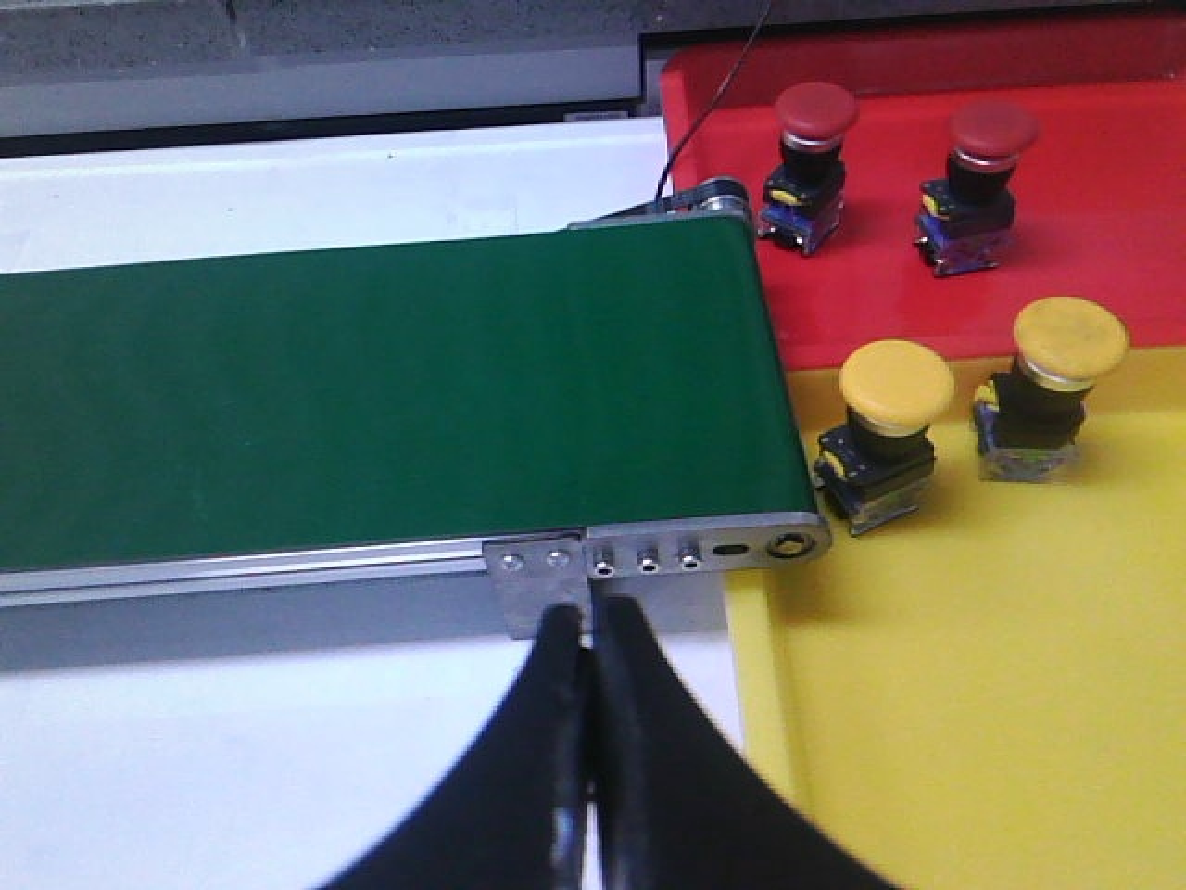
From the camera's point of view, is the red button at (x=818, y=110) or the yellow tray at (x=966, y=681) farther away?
The red button.

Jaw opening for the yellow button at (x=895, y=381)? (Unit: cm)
3.6 centimeters.

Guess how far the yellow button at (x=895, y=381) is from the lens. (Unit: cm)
31.4 centimeters.

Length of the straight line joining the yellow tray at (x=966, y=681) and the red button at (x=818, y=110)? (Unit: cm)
24.9 centimeters.

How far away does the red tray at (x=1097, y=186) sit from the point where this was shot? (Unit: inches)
19.1 inches.

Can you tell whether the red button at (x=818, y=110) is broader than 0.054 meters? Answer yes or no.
No.

